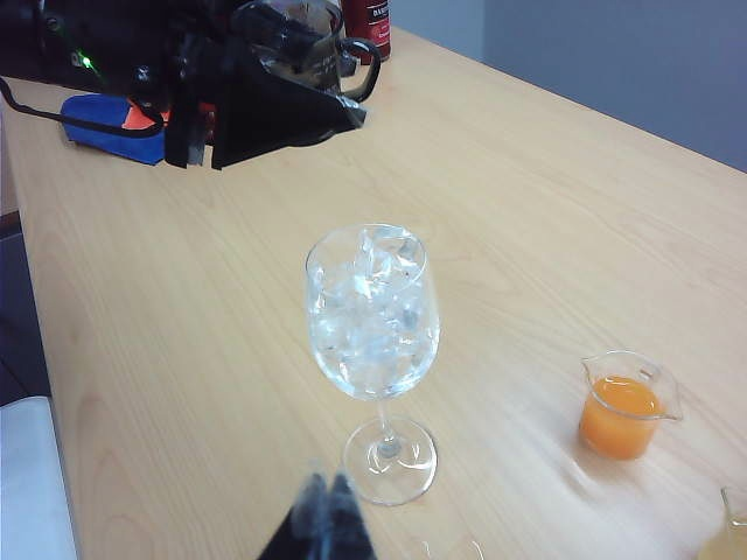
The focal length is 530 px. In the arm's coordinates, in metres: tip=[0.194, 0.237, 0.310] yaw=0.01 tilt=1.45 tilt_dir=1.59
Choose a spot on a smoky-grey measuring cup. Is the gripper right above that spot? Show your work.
Smoky-grey measuring cup: at (306, 40)
Where the gripper would land: below the picture
Error right in the picture ≈ -0.036 m
Error up in the picture ≈ 0.254 m
Picture right, in the arm's axes = (cos(yaw), sin(yaw)) = (cos(0.01), sin(0.01)) = (1.000, 0.010)
Picture up, in the arm's axes = (-sin(yaw), cos(yaw)) = (-0.010, 1.000)
Move = error right × picture right + error up × picture up = -0.036 × (1.000, 0.010) + 0.254 × (-0.010, 1.000) = (-0.039, 0.254) m
Goal = tip + move = (0.194, 0.237) + (-0.039, 0.254) = (0.155, 0.491) m
Length of the move = √((-0.039)² + 0.254²) = 0.257 m
Lined up (within 0.02 m)? 0.257 ≥ 0.02, so no
